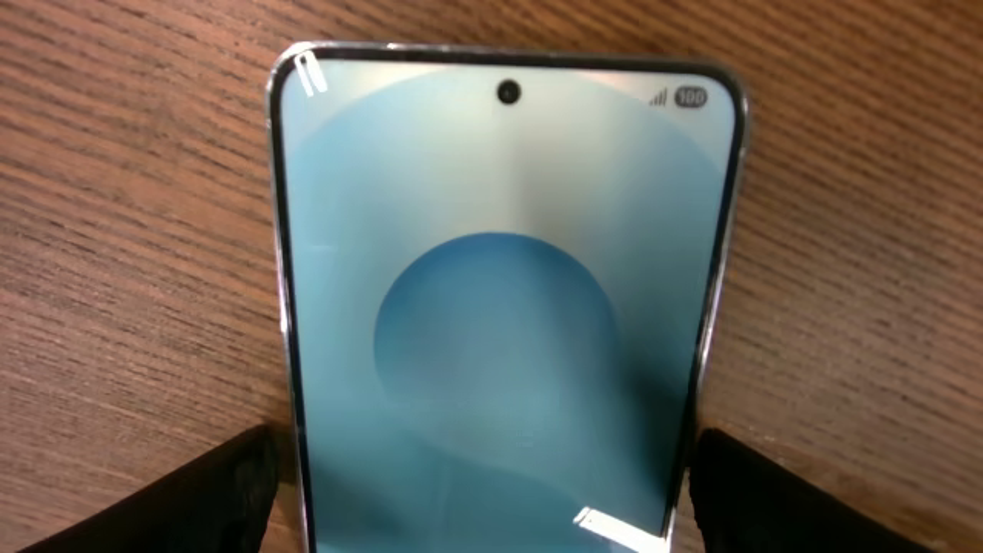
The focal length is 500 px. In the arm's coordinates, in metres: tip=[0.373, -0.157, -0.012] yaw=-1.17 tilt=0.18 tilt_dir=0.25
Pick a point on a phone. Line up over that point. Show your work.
Phone: pixel (503, 182)
Going straight down, the gripper lands at: (487, 454)
Offset right in the picture ≈ 0.001 m
Offset up in the picture ≈ 0.052 m
Picture right, in the arm's axes = (cos(yaw), sin(yaw)) = (cos(-1.17), sin(-1.17)) = (0.390, -0.921)
Picture up, in the arm's axes = (-sin(yaw), cos(yaw)) = (0.921, 0.390)
Move = offset right × picture right + offset up × picture up = 0.001 × (0.390, -0.921) + 0.052 × (0.921, 0.390) = (0.048, 0.019) m
Target = tip + move = (0.373, -0.157) + (0.048, 0.019) = (0.421, -0.138) m
Length of the move = √(0.048² + 0.019²) = 0.052 m
Already lined up (within 0.02 m)? 0.052 ≥ 0.02, so no
